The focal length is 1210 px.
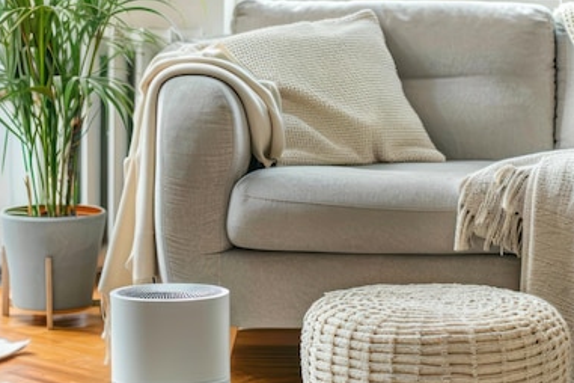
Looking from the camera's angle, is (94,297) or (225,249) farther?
(94,297)

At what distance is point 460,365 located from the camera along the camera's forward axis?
190 centimetres

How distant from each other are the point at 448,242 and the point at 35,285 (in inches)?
47.2

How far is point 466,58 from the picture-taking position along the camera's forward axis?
3096mm

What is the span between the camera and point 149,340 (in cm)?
189

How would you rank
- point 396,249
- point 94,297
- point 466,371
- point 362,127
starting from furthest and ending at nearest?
point 94,297, point 362,127, point 396,249, point 466,371

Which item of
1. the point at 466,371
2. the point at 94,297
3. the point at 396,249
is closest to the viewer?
the point at 466,371

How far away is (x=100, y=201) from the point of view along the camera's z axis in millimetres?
3638

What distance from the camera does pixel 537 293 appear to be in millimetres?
2329

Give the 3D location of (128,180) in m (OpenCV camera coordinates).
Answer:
(-0.33, -0.02, 2.57)

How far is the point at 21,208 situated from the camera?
320 cm

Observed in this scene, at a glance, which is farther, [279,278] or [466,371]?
[279,278]

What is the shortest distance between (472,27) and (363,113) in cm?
45

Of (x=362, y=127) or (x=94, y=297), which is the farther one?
(x=94, y=297)

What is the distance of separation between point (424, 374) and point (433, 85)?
1332 mm

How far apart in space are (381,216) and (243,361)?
0.58 meters

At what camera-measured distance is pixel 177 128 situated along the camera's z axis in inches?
94.1

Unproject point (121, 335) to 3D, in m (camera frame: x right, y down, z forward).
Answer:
(-0.26, 0.23, 1.92)

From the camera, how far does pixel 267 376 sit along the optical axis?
259cm

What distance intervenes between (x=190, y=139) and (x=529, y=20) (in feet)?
3.78

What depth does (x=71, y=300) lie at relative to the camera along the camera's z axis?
122 inches

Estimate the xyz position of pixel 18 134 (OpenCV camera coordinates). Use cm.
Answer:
(-69, -15, 316)

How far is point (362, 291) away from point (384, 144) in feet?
2.53
